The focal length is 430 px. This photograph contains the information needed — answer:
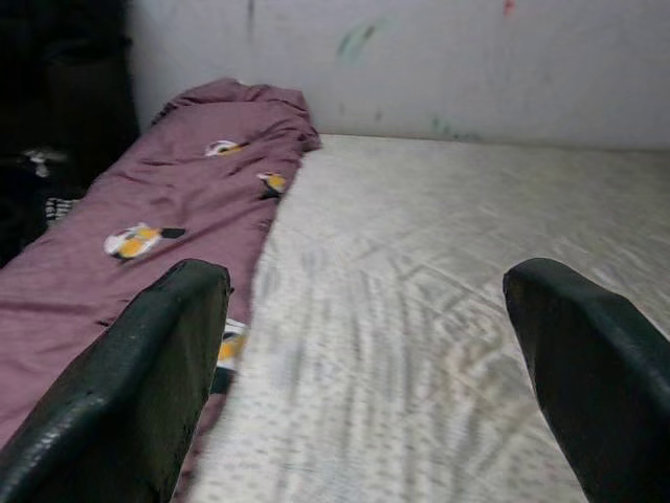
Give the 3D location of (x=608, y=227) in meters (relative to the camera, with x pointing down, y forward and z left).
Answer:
(-0.042, 0.909, -0.581)

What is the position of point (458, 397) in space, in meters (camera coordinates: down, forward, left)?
(0.183, 0.522, -0.149)

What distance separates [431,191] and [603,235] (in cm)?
37.0

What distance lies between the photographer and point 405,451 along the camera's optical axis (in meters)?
0.461

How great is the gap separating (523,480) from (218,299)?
0.468 m

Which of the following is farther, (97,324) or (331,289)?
(331,289)

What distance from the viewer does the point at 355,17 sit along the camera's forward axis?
1209 millimetres

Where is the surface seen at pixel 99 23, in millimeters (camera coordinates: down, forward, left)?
(-527, 1005, 555)

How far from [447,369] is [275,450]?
24.1 centimetres

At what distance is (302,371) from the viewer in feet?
1.803

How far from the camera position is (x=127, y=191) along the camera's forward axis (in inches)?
35.86

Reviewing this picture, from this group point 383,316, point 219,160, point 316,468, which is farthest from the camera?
point 219,160

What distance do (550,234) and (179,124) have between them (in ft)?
3.136

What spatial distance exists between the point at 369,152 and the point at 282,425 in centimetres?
90.4

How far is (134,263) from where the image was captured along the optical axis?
2.311 ft

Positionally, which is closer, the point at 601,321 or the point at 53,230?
the point at 601,321

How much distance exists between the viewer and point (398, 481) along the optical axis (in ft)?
1.422

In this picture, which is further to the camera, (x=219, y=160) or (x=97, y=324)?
(x=219, y=160)

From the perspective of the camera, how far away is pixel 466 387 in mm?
536

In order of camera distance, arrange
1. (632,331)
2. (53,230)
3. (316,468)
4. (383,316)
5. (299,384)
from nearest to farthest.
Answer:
(632,331) < (316,468) < (299,384) < (383,316) < (53,230)

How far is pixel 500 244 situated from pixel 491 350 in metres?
0.300

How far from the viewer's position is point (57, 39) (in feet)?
3.061

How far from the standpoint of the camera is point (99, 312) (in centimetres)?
59.1
